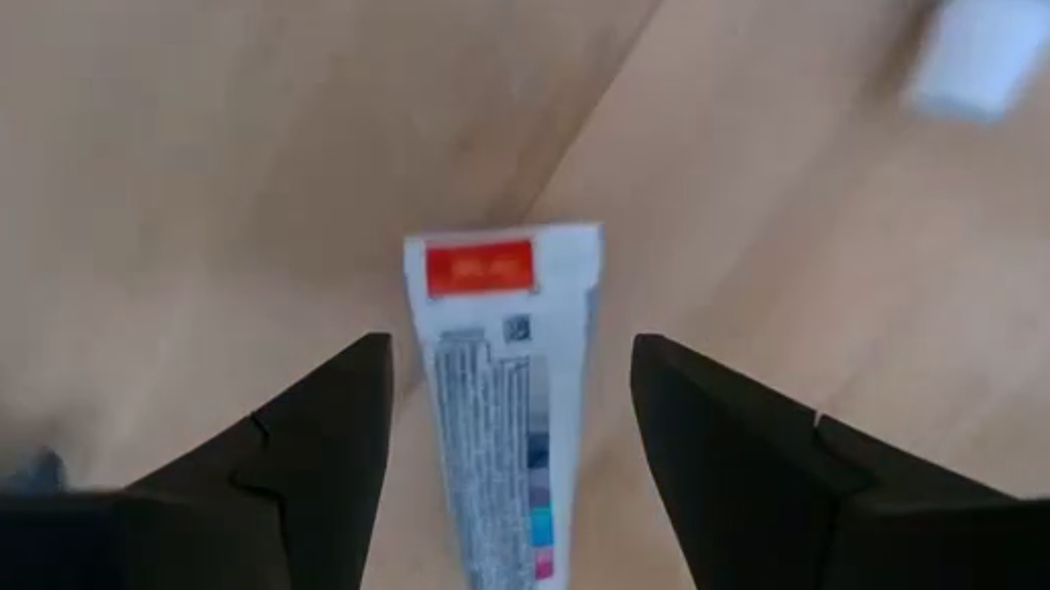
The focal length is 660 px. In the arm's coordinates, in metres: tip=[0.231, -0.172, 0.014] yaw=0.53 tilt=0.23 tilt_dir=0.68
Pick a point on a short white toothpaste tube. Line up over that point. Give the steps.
Short white toothpaste tube: at (495, 414)
Where the gripper would land: (475, 305)
Offset right in the picture ≈ -0.001 m
Offset up in the picture ≈ -0.015 m
Picture right, in the arm's axes = (cos(yaw), sin(yaw)) = (cos(0.53), sin(0.53)) = (0.863, 0.506)
Picture up, in the arm's axes = (-sin(yaw), cos(yaw)) = (-0.506, 0.863)
Move = offset right * picture right + offset up * picture up = -0.001 * (0.863, 0.506) + (-0.015) * (-0.506, 0.863) = (0.007, -0.013) m
Target = tip + move = (0.231, -0.172) + (0.007, -0.013) = (0.238, -0.185) m
Length of the move = sqrt(0.007^2 + (-0.013)^2) = 0.015 m
Lined up before moving (within 0.02 m)? 0.015 < 0.02, so yes
